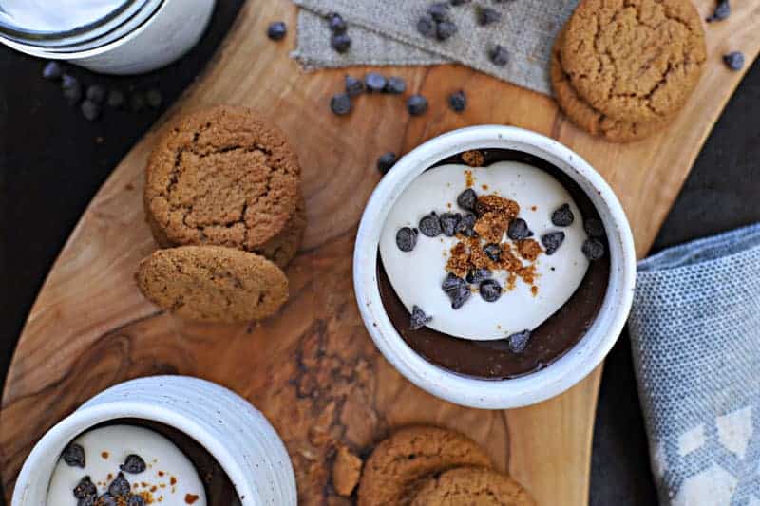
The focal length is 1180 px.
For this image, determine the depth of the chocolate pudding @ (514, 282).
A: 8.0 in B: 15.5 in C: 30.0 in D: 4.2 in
B
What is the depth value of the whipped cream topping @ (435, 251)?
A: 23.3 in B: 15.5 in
B
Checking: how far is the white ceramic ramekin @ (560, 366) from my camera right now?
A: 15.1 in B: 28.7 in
A
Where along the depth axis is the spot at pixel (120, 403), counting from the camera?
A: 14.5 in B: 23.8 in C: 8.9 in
A
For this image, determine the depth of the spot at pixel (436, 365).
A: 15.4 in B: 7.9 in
A
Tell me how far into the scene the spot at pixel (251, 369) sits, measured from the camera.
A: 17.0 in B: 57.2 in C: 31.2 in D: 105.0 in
A
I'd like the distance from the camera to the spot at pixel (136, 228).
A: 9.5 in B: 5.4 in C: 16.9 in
C
